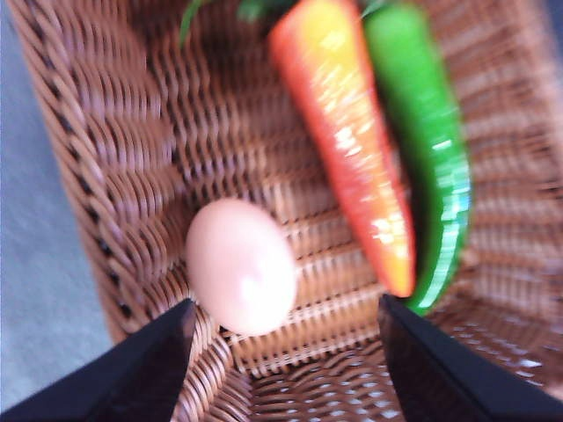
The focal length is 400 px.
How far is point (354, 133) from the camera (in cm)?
17.2
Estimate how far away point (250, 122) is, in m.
0.19
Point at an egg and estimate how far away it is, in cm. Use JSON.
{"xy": [239, 255], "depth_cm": 15.5}
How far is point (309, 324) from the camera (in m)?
0.20
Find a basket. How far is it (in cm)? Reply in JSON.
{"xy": [163, 129], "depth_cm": 18.3}
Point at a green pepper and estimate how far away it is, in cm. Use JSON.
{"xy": [411, 78], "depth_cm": 17.6}
